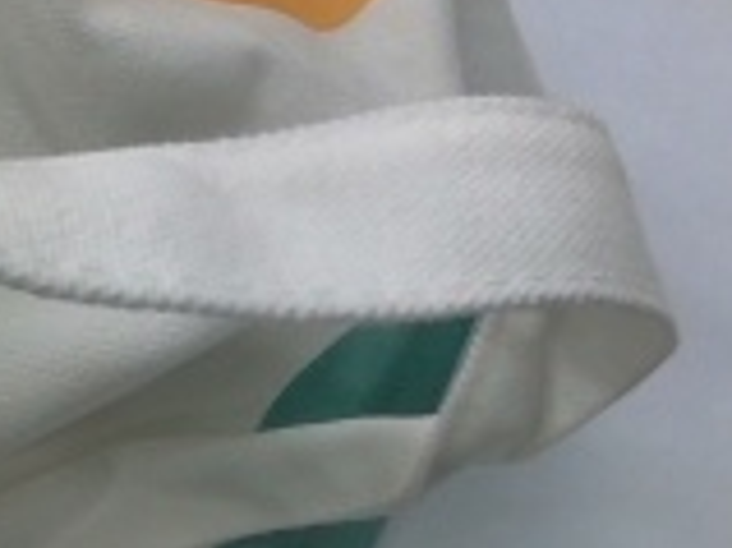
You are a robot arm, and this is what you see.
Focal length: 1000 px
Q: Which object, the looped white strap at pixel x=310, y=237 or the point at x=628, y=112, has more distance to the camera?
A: The point at x=628, y=112
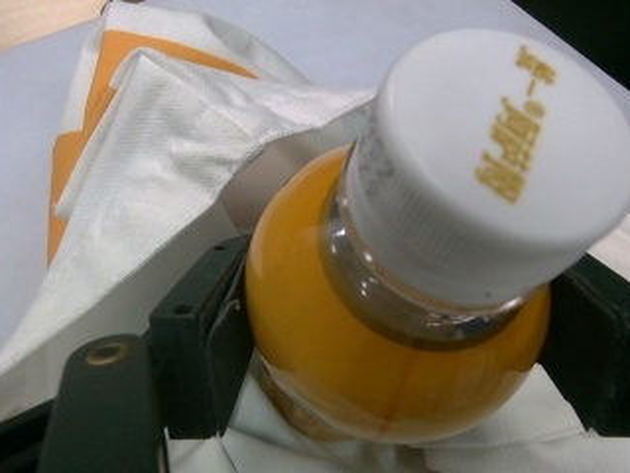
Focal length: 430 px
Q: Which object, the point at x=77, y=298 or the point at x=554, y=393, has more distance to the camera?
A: The point at x=554, y=393
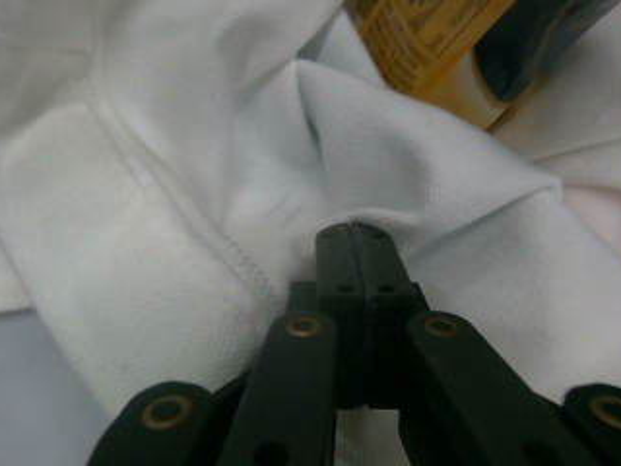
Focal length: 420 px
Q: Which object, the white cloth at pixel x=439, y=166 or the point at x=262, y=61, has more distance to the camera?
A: The point at x=262, y=61
